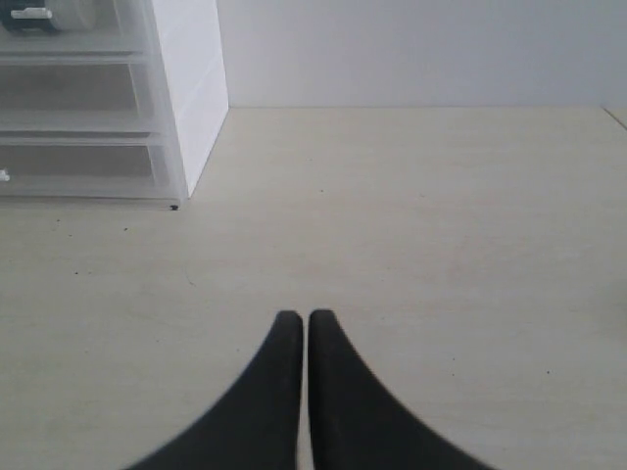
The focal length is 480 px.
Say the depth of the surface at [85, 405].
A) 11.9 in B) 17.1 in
A
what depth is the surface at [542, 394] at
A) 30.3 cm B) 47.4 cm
A
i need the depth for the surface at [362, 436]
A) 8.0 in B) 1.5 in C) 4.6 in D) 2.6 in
D
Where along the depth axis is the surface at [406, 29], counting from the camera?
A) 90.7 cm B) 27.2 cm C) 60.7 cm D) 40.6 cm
C
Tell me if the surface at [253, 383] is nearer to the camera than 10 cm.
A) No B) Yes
B
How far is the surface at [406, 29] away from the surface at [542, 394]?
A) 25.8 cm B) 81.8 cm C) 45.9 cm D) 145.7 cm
C
